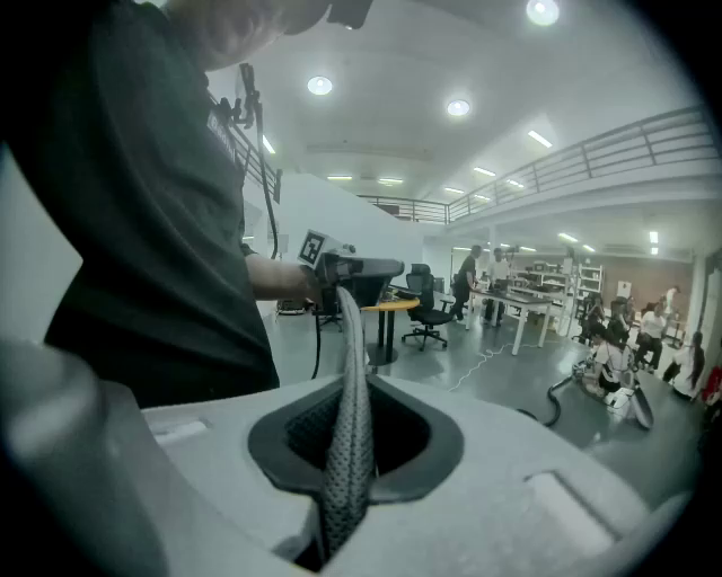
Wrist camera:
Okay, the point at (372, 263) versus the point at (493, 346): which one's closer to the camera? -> the point at (372, 263)
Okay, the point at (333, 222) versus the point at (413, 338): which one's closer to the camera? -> the point at (413, 338)
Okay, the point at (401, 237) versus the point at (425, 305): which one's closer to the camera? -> the point at (425, 305)
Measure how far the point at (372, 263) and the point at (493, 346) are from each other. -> 275 cm
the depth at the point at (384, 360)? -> 189 cm
